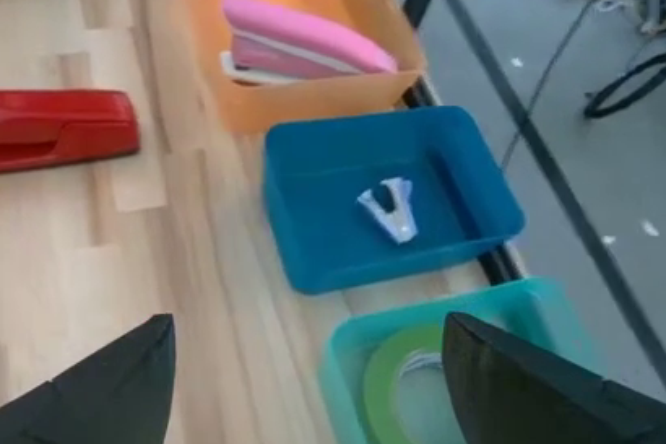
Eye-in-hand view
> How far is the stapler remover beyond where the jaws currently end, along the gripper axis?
33.4cm
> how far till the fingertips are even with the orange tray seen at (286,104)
37.1cm
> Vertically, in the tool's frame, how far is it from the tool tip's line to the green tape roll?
19.1cm down
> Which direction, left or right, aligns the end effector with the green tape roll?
right
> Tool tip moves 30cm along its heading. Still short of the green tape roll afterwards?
no
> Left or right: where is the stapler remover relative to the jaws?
right
